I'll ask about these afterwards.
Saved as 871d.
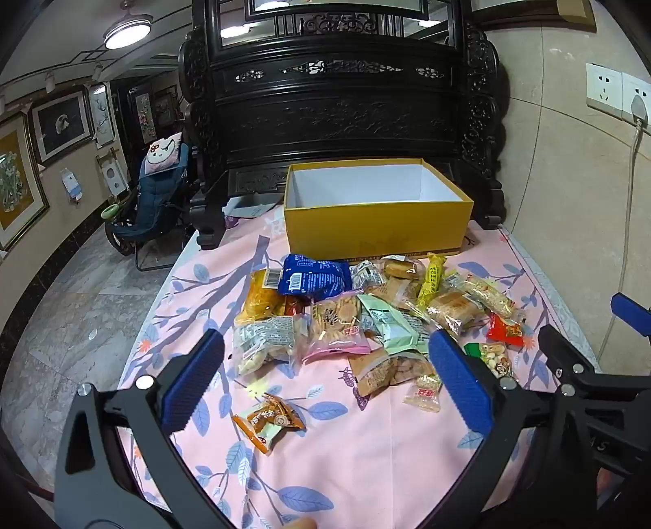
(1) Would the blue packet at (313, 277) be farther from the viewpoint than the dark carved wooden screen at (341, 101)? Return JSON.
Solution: {"value": false}
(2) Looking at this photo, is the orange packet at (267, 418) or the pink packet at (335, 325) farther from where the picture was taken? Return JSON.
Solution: {"value": "pink packet"}
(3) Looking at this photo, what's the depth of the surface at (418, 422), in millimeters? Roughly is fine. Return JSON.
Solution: {"value_mm": 223}
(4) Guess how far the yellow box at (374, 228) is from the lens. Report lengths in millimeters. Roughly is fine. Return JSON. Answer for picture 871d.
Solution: {"value_mm": 388}
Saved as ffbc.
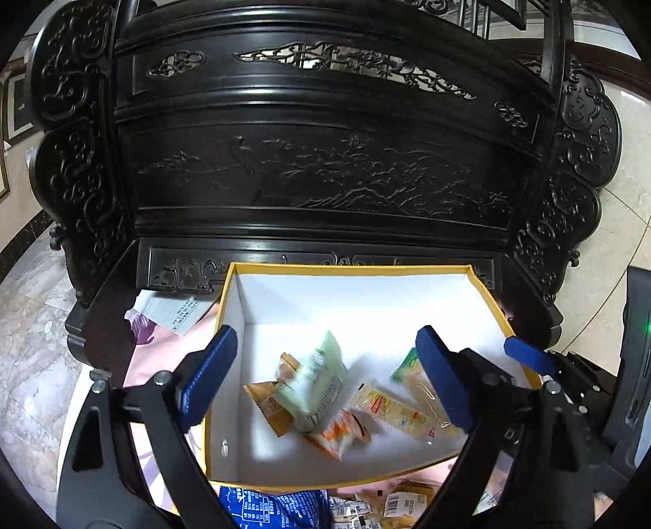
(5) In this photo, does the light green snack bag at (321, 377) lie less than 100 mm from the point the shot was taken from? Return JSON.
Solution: {"value": false}
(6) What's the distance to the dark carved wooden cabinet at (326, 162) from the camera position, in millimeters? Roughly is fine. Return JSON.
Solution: {"value_mm": 275}
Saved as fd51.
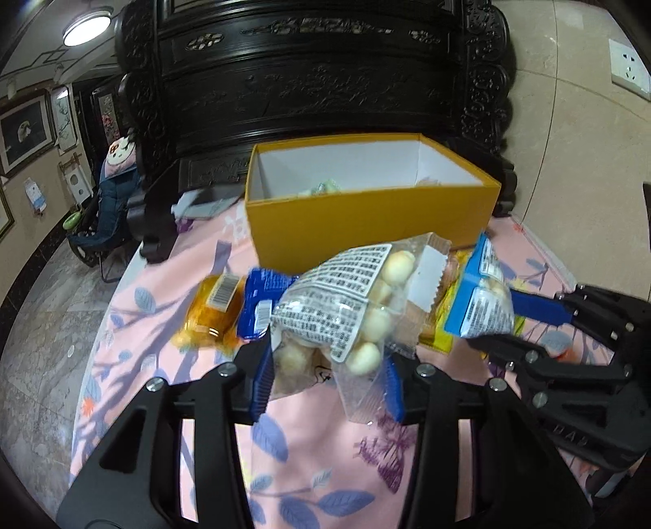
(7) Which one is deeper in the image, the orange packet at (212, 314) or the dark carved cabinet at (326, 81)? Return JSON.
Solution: {"value": "dark carved cabinet"}
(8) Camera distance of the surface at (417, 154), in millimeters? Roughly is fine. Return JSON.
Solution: {"value_mm": 449}
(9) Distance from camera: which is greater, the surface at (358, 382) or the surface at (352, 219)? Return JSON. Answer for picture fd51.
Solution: {"value": "surface at (352, 219)"}
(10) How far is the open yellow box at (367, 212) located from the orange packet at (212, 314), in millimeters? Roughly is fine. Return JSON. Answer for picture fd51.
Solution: {"value_mm": 189}
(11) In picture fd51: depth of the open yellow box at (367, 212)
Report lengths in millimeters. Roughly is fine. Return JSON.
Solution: {"value_mm": 252}
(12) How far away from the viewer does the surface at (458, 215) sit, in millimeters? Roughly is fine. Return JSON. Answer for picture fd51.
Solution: {"value_mm": 283}
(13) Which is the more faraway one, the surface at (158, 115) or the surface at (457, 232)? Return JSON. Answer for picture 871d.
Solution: {"value": "surface at (158, 115)"}
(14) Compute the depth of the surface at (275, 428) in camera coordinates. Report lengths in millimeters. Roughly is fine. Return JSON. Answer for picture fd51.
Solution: {"value_mm": 178}
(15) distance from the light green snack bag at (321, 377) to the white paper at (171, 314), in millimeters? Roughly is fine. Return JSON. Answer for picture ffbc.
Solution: {"value_mm": 254}
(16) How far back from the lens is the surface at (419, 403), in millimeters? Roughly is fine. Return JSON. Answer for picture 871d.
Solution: {"value_mm": 240}
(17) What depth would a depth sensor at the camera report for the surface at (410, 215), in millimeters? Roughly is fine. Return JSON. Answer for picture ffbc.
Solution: {"value_mm": 327}
